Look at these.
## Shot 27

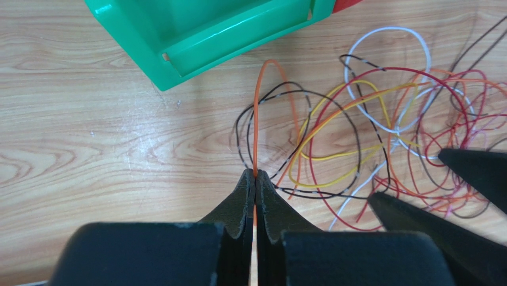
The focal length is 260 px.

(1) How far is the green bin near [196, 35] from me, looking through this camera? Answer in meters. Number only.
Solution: 0.141
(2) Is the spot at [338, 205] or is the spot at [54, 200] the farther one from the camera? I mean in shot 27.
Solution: spot at [338, 205]
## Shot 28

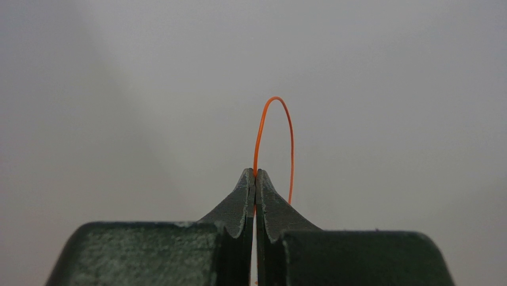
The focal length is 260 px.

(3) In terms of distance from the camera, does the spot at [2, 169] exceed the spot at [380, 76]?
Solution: yes
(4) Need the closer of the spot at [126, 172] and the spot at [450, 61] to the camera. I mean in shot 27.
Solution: spot at [126, 172]
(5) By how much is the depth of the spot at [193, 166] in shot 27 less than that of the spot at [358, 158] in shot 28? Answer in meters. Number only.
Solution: 0.058
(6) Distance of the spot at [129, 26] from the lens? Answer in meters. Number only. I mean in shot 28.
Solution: 0.254
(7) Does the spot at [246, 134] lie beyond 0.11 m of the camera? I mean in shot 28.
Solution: yes
